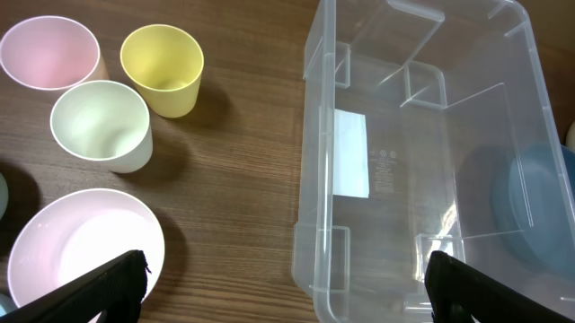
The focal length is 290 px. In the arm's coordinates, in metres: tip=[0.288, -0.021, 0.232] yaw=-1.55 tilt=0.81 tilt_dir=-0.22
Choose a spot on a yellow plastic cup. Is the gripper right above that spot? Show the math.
Yellow plastic cup: pixel (160, 53)
Where the gripper would land: (231, 260)
Gap right in the picture ≈ -0.098 m
Gap up in the picture ≈ 0.216 m
Picture right, in the arm's axes = (cos(yaw), sin(yaw)) = (cos(-1.55), sin(-1.55)) = (0.021, -1.000)
Picture up, in the arm's axes = (-sin(yaw), cos(yaw)) = (1.000, 0.021)
Move = gap right · picture right + gap up · picture up = -0.098 · (0.021, -1.000) + 0.216 · (1.000, 0.021) = (0.214, 0.103) m
Goal = tip + move = (0.288, -0.021) + (0.214, 0.103) = (0.502, 0.082) m
Length of the move = √(0.214² + 0.103²) = 0.237 m
Lined up (within 0.02 m)? 0.237 ≥ 0.02, so no
